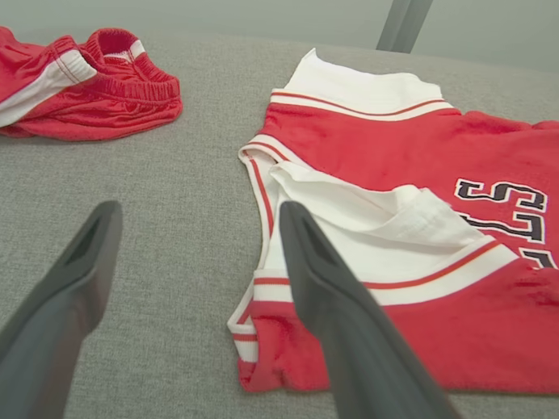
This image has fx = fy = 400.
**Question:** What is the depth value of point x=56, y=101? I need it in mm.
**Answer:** 260 millimetres.

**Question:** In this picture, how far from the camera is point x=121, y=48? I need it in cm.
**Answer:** 38.2 centimetres.

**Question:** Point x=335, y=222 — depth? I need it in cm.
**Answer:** 25.5 centimetres.

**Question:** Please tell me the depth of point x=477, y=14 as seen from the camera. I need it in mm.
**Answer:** 827 millimetres.

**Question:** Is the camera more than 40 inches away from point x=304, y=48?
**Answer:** No.

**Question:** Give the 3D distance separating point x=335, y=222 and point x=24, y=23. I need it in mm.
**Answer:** 803 millimetres.

